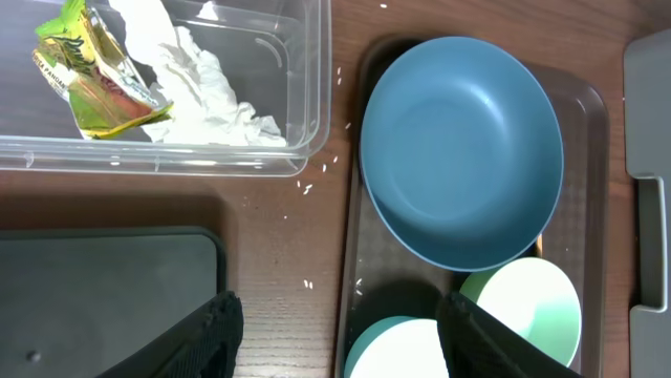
gripper translation to the white tissue:
8.5 centimetres to the left, 1.2 centimetres up and 15.9 centimetres forward.
